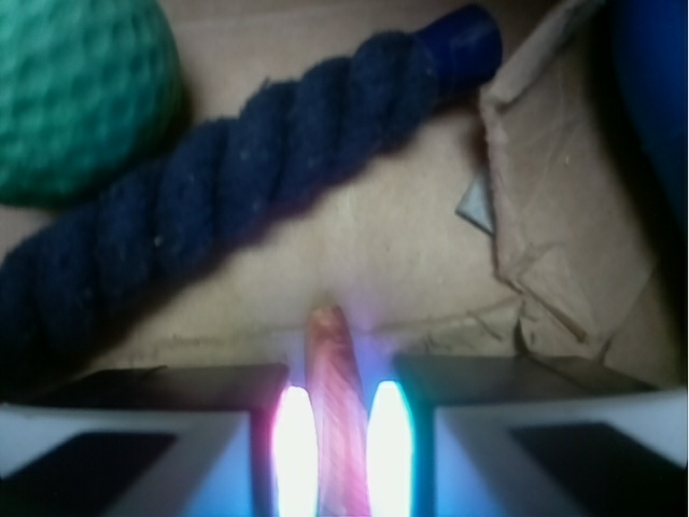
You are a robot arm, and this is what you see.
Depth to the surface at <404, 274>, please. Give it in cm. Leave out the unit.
6.5
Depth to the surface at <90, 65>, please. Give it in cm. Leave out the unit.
3.9
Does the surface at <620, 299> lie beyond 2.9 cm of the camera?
yep
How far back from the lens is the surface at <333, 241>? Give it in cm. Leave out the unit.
6.5
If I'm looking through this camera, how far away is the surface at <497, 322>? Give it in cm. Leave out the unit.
6.3
